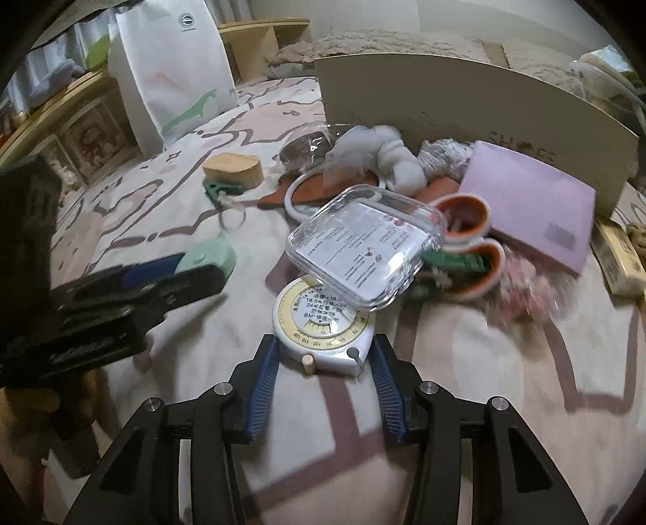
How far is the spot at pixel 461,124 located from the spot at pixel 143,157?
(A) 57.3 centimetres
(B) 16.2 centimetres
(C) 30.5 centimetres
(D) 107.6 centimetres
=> (A)
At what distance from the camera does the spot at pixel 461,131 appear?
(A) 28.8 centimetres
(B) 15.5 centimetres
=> (B)
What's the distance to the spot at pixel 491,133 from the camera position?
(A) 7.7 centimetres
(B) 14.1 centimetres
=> (B)
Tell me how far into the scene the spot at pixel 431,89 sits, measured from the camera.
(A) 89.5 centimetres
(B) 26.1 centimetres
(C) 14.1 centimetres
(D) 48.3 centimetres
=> (C)
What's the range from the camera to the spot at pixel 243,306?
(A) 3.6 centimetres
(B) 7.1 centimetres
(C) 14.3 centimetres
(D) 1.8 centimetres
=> (C)
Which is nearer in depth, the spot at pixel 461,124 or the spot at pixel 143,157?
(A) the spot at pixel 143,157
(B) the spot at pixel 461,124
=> (B)
